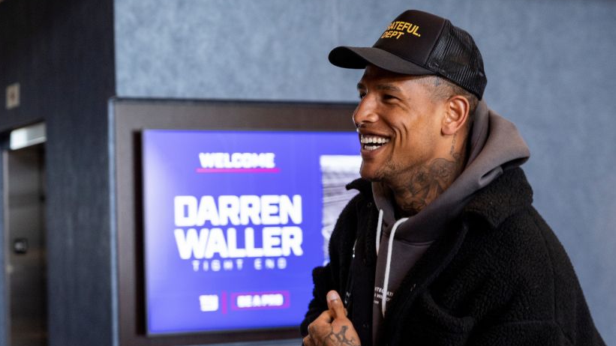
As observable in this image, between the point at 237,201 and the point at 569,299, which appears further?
the point at 237,201

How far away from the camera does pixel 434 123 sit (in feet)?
5.39

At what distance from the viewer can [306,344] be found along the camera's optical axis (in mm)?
1626

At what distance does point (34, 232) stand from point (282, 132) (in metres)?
2.14

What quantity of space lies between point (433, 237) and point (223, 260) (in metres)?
2.66

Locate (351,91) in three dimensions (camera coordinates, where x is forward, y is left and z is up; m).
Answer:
(4.43, -0.20, 0.37)

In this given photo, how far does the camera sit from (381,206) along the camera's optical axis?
173 cm

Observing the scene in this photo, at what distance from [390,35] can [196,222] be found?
8.60ft

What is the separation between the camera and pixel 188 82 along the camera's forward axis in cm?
415

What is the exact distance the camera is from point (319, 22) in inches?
172

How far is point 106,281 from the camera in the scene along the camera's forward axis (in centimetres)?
414

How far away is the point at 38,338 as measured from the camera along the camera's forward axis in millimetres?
5652

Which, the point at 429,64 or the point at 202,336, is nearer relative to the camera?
the point at 429,64

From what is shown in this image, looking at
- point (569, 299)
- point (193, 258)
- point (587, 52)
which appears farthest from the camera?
point (587, 52)

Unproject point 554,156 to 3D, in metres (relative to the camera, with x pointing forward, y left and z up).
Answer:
(4.83, -1.23, 0.08)

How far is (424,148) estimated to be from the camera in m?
1.65

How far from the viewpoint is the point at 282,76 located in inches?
170

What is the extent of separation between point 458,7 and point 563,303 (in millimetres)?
3330

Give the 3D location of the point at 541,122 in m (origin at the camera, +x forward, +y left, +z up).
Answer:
(4.80, -1.16, 0.25)

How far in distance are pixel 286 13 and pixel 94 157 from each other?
1.08 metres

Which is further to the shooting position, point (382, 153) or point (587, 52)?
point (587, 52)

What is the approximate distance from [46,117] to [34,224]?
1.05m

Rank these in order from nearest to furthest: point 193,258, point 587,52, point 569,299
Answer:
point 569,299 → point 193,258 → point 587,52
